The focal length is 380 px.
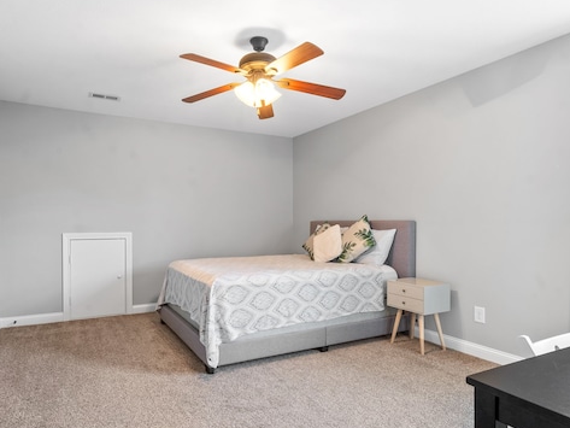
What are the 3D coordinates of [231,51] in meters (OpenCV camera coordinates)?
(-0.41, -1.24, 2.89)

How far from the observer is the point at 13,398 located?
2.23m

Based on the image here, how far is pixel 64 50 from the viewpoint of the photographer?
109 inches

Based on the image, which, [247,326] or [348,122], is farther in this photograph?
[348,122]

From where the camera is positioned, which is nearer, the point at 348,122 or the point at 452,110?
the point at 452,110

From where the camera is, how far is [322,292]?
330 centimetres

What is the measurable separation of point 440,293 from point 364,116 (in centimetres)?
218

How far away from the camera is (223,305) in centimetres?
279

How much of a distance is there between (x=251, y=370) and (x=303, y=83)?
7.09 feet

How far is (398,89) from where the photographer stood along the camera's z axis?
385 centimetres

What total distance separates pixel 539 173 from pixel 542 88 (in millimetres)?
612

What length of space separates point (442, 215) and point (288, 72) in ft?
6.27

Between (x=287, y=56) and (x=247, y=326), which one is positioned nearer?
(x=287, y=56)

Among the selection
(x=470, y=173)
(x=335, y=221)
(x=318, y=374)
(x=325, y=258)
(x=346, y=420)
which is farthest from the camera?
(x=335, y=221)

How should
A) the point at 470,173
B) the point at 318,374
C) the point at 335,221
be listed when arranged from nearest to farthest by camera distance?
the point at 318,374
the point at 470,173
the point at 335,221

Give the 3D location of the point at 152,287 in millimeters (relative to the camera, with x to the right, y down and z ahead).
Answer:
(-1683, 932, 4620)

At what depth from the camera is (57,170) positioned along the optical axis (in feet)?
13.5

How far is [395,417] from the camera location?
7.27 feet

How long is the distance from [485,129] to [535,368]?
8.79 ft

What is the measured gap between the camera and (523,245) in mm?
3036

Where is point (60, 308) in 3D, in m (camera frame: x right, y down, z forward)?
(-2.57, 1.08, 4.08)

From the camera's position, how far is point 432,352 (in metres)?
3.37

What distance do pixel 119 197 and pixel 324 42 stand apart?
3009mm
